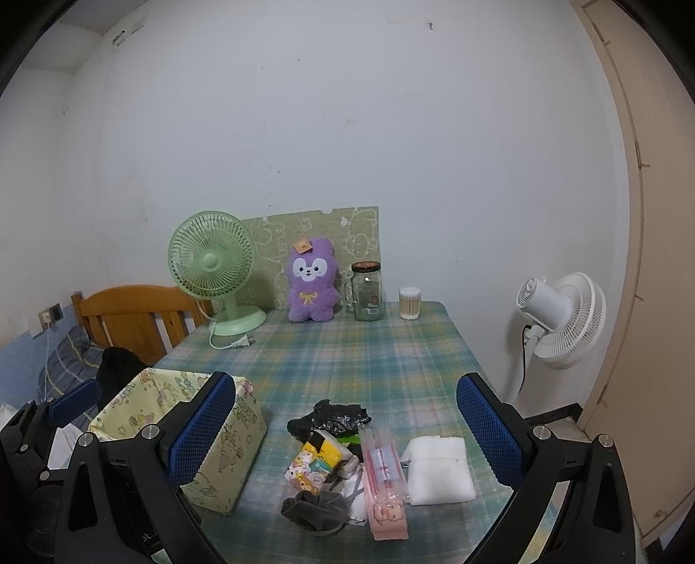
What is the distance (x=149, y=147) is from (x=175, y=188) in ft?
0.719

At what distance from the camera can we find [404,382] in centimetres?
42.7

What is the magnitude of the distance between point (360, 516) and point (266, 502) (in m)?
0.107

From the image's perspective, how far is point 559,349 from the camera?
1.719ft

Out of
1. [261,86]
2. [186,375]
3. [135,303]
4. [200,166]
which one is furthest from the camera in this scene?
[135,303]

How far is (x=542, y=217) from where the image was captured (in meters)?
0.649

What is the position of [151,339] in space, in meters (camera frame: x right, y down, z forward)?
(-0.779, 0.167, 0.862)

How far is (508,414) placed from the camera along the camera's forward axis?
0.243ft

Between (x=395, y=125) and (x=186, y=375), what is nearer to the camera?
(x=186, y=375)

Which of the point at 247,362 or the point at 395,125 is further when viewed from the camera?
the point at 395,125

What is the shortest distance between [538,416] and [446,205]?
106.1 centimetres

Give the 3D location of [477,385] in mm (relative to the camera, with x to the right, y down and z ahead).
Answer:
(53, 35, 94)

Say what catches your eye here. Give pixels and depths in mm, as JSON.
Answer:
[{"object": "long case", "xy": [386, 486], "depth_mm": 217}, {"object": "tissue packet", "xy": [319, 462], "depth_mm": 236}, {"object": "crumpled plastic bag", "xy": [330, 418], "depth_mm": 302}, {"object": "desk fan", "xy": [212, 268], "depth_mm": 550}, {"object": "folded cloth", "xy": [438, 468], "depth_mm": 233}, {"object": "plush toy", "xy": [311, 281], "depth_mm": 668}]

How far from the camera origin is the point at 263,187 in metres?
0.684

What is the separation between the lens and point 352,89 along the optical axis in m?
0.572

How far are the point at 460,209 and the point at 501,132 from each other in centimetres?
29.2

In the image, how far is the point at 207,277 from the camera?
0.557 m

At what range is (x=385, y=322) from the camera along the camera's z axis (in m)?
0.654
